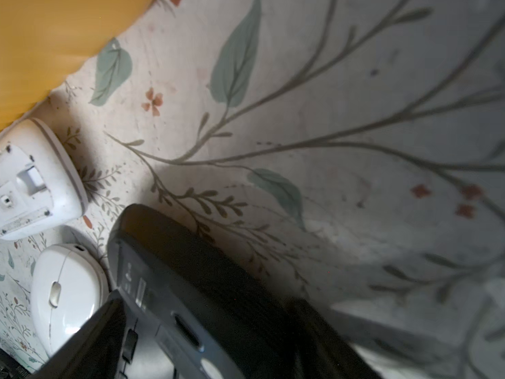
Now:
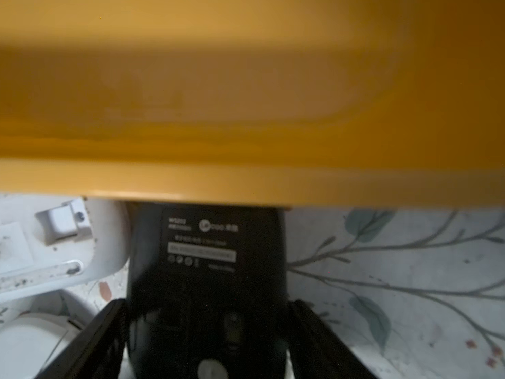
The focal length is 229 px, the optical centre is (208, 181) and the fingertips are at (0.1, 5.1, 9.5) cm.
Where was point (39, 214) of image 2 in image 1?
[19, 175]
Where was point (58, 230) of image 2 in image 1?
[36, 184]
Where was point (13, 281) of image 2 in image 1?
[24, 220]
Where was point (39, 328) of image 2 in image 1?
[57, 251]
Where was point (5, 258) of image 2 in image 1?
[16, 205]
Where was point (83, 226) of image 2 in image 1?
[42, 181]
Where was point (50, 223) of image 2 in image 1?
[30, 180]
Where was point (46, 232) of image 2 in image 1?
[29, 186]
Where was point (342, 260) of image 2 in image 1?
[223, 135]
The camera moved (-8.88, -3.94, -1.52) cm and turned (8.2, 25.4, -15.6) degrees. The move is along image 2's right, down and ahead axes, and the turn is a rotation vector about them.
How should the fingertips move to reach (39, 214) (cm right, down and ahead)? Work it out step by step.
Match in image 1: (19, 175)
Lens distortion: small
Corrected for the turn = (19, 175) rotated by (-8.2, -25.4, 15.6) degrees = (-257, 105)
Shift in x = -257 - 39 = -296 px
Pixels from centre = -257 - 208 = -465 px
Depth = (focal length · move right - pixels from centre · move ahead) / shift = (229 · (-8.88) - (-465) · (-1.52)) / (-296) = (-2033.52 - 706.8) / (-296) = -2740.32 / (-296) = 9.3 cm
Right of the camera = (x - centre x) · depth / focal length = (39 - 208) · 9.3 / 229 = -6.9 cm
Down from the camera = (y - centre y) · depth / focal length = (214 - 181) · 9.3 / 229 = 1.3 cm
Offset = (right, down, depth) - fingertips = (-6.9, 1.3, 9.3) - (0.1, 5.1, 9.5) = (-7.0, -3.8, -0.2) cm
Between the fingers? no
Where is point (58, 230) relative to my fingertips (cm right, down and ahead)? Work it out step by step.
Match in image 1: (36, 184)
Lens distortion: small
Corrected for the turn = (36, 184) rotated by (-8.2, -25.4, 15.6) degrees = (-218, 131)
Shift in x = -218 - 58 = -276 px
Pixels from centre = -218 - 208 = -426 px
Depth = (focal length · move right - pixels from centre · move ahead) / shift = (229 · (-8.88) - (-426) · (-1.52)) / (-276) = (-2033.52 - 647.52) / (-276) = -2681.04 / (-276) = 9.7 cm
Right of the camera = (x - centre x) · depth / focal length = (58 - 208) · 9.7 / 229 = -6.4 cm
Down from the camera = (y - centre y) · depth / focal length = (230 - 181) · 9.7 / 229 = 2.1 cm
Offset = (right, down, depth) - fingertips = (-6.4, 2.1, 9.7) - (0.1, 5.1, 9.5) = (-6.5, -3.0, 0.2) cm
Between the fingers? no
